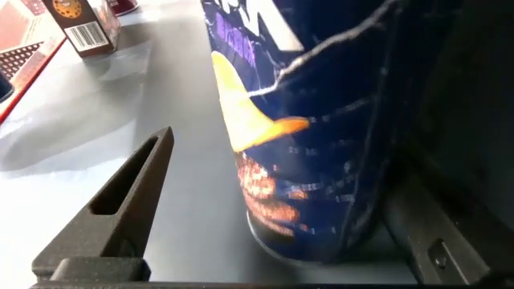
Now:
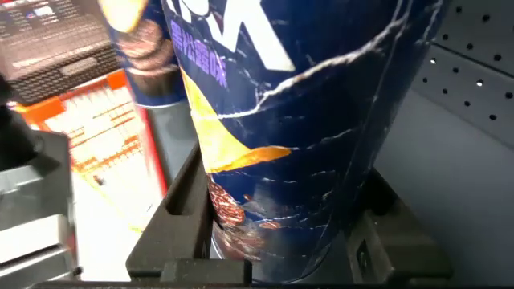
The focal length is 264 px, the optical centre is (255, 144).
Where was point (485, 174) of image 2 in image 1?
out of view
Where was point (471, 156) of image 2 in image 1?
out of view
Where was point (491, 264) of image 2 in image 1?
out of view
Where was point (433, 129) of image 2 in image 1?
hidden
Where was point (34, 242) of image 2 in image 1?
out of view
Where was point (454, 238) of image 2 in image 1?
out of view
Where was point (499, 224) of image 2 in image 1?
out of view
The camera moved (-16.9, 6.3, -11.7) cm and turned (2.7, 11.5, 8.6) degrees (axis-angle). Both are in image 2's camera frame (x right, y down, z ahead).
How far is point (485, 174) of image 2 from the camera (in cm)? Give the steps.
In image 1: out of view, so can't triangulate
Depth by eye ≈ 23.9 cm
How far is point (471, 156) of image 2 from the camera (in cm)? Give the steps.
In image 1: out of view, so can't triangulate
Depth by eye ≈ 25.3 cm
